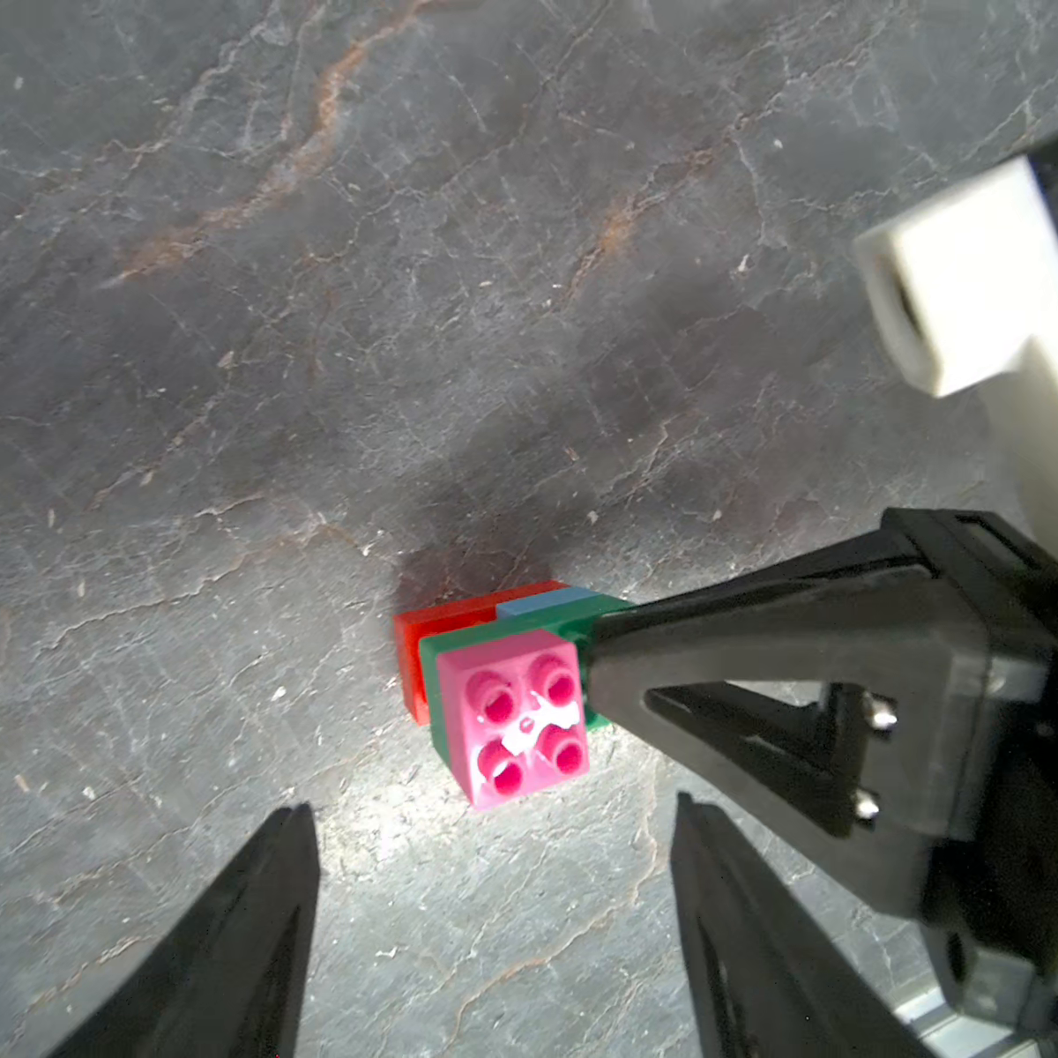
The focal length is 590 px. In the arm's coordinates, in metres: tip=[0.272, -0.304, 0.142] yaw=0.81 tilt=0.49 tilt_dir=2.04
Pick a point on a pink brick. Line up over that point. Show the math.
Pink brick: pixel (509, 681)
Spot straight below the gripper: (445, 722)
Offset right in the picture ≈ 0.016 m
Offset up in the picture ≈ 0.011 m
Picture right, in the arm's axes = (cos(yaw), sin(yaw)) = (cos(0.81), sin(0.81)) = (0.689, 0.724)
Picture up, in the arm's axes = (-sin(yaw), cos(yaw)) = (-0.724, 0.689)
Move = offset right · picture right + offset up · picture up = 0.016 · (0.689, 0.724) + 0.011 · (-0.724, 0.689) = (0.003, 0.019) m
Target = tip + move = (0.272, -0.304) + (0.003, 0.019) = (0.275, -0.285) m
Length of the move = √(0.003² + 0.019²) = 0.019 m
Already lined up (within 0.02 m)? 0.019 < 0.02, so yes
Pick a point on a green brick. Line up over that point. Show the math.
Green brick: pixel (568, 619)
Spot straight below the gripper: (445, 722)
Offset right in the picture ≈ 0.038 m
Offset up in the picture ≈ 0.021 m
Picture right, in the arm's axes = (cos(yaw), sin(yaw)) = (cos(0.81), sin(0.81)) = (0.689, 0.724)
Picture up, in the arm's axes = (-sin(yaw), cos(yaw)) = (-0.724, 0.689)
Move = offset right · picture right + offset up · picture up = 0.038 · (0.689, 0.724) + 0.021 · (-0.724, 0.689) = (0.011, 0.042) m
Target = tip + move = (0.272, -0.304) + (0.011, 0.042) = (0.283, -0.262) m
Length of the move = √(0.011² + 0.042²) = 0.043 m
Already lined up (within 0.02 m)? 0.043 ≥ 0.02, so no
